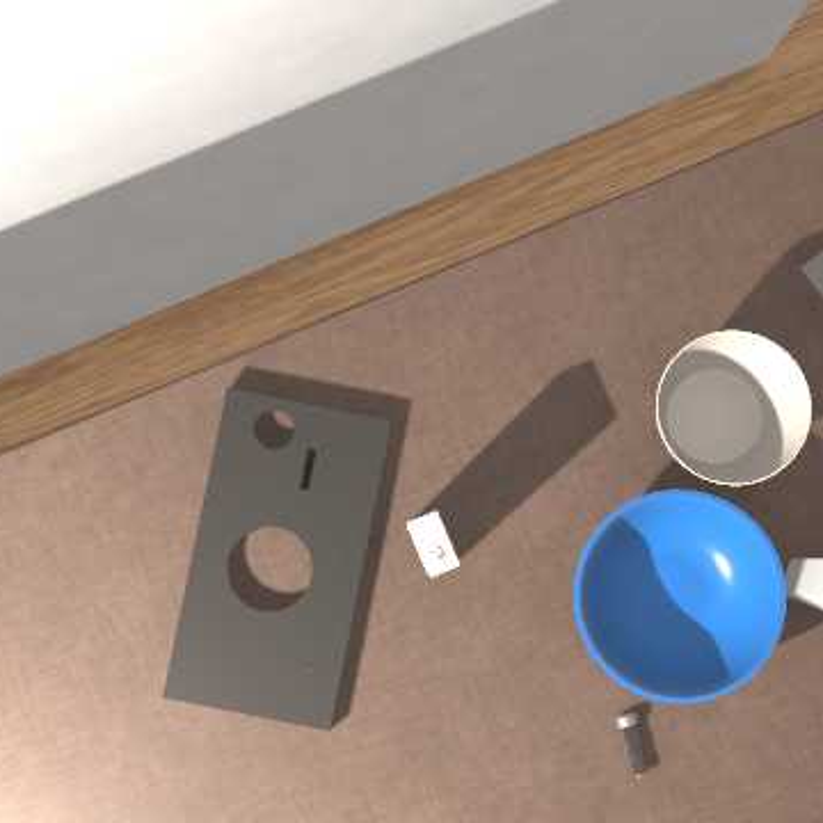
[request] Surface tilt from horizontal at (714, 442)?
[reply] 0°
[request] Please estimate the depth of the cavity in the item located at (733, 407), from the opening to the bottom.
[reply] 2 inches
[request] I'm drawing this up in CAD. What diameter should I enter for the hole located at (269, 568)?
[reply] 2 inches
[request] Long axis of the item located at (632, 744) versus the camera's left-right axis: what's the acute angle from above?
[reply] 75°
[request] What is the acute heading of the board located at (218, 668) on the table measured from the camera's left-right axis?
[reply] 79°
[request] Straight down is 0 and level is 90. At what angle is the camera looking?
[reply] 5°
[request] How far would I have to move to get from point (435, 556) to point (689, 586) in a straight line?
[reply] 7 inches
